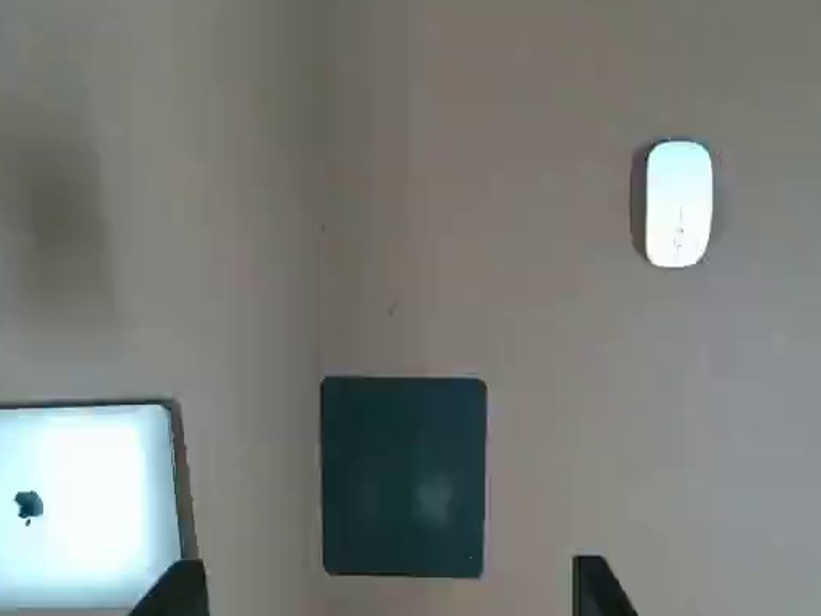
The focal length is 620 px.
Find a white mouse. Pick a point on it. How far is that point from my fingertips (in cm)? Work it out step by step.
Where the fingertips would meet: at (395, 560), depth ~ 15.6 cm
White mouse: at (677, 168), depth ~ 55.3 cm
Forward = object depth - fingertip depth = 55.3 - 15.6 = 39.7 cm
Right of the fingertips ~ 23.1 cm
Down from the fingertips ~ -21.1 cm
Straight-line distance = sqrt(forward**2 + right**2 + down**2) = sqrt(39.7**2 + 23.1**2 + (-21.1)**2) = 50.5 cm
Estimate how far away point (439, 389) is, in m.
0.61
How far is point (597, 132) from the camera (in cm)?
57.1
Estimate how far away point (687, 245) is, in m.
0.56
